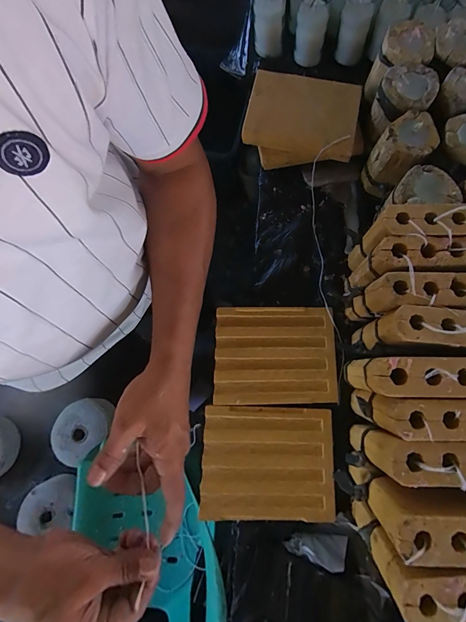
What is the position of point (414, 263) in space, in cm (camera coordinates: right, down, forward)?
(23.5, -6.4, 39.0)

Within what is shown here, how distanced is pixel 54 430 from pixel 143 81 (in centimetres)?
129.9

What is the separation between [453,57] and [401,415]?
598mm

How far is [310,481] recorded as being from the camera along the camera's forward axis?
539mm

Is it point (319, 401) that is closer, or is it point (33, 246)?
point (33, 246)

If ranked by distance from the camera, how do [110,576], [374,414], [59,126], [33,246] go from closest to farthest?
[59,126] < [33,246] < [110,576] < [374,414]

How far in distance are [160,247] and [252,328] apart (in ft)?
0.865

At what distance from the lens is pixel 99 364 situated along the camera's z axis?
1333 millimetres

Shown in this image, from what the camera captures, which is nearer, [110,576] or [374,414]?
[110,576]

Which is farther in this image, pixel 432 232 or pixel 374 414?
pixel 374 414

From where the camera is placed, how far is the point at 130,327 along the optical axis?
0.553m

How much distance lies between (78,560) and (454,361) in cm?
42.2

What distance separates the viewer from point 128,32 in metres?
0.196

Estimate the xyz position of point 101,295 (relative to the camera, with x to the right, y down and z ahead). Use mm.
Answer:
(-124, -19, 326)

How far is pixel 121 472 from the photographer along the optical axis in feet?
1.219

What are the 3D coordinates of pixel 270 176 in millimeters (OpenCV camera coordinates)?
(79, -281, 629)

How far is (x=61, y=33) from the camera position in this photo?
15.7 cm

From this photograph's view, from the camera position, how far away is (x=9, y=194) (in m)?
0.188

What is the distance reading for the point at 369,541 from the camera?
440 millimetres

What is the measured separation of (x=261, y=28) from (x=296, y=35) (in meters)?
0.074

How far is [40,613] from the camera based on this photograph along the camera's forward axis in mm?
313

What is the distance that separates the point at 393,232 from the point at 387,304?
9.5 cm

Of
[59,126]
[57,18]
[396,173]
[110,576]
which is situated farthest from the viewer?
[396,173]
